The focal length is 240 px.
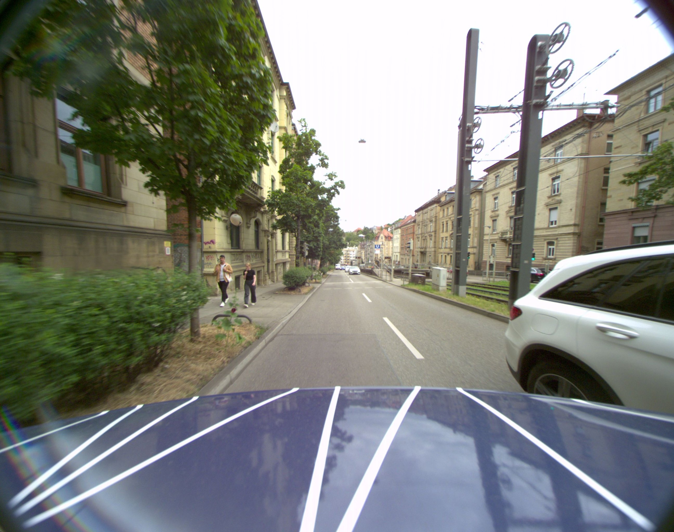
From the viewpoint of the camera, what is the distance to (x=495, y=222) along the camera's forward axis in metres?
35.7

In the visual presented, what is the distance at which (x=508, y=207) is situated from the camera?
108 ft

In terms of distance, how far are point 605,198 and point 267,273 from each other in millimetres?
32751

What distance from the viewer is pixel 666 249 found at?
16.9 meters

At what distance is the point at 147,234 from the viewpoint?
646 centimetres

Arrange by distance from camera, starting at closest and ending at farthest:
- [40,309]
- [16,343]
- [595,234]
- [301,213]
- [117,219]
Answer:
1. [16,343]
2. [40,309]
3. [117,219]
4. [301,213]
5. [595,234]

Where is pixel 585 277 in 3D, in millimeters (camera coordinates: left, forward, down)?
(-1999, 1913, 74)

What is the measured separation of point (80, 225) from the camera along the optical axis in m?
4.80

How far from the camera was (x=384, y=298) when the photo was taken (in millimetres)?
11961

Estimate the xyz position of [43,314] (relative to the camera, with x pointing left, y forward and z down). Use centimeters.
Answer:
(212, 170, 33)

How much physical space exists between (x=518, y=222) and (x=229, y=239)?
11372mm

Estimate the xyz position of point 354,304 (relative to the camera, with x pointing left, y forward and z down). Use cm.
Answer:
(-72, 1038, 158)

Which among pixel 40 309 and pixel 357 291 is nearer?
pixel 40 309

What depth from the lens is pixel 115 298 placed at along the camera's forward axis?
2.19 metres

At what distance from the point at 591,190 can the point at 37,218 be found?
3638 centimetres

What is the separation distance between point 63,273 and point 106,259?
93 cm

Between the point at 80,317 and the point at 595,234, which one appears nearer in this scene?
the point at 80,317

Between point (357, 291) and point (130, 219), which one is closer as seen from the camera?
point (130, 219)

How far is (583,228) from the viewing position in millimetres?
23530

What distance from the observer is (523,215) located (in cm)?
634

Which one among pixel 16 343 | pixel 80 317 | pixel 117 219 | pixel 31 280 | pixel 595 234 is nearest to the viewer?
pixel 16 343

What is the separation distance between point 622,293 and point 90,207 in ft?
26.3

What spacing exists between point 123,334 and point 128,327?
0.06m
